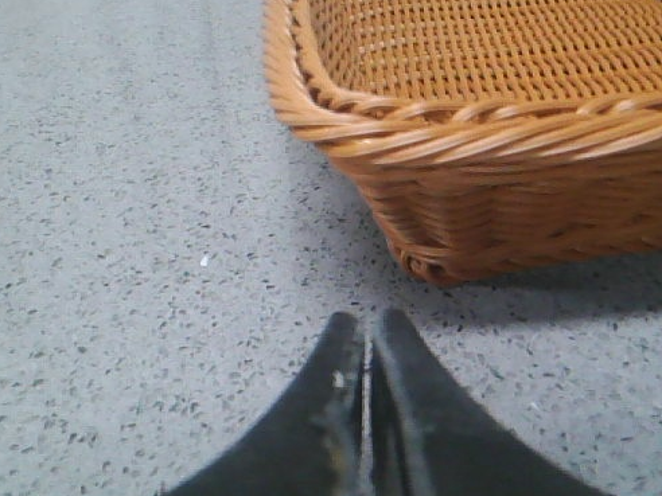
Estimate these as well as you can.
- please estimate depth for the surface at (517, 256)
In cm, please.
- 18.3 cm
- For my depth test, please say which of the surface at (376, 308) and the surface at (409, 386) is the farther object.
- the surface at (376, 308)
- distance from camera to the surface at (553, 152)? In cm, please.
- 13.3 cm
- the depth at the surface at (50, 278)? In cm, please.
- 21.0 cm
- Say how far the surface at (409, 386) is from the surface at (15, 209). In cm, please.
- 20.1 cm
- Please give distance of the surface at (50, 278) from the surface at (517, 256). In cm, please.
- 14.0 cm
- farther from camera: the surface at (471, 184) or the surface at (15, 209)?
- the surface at (15, 209)
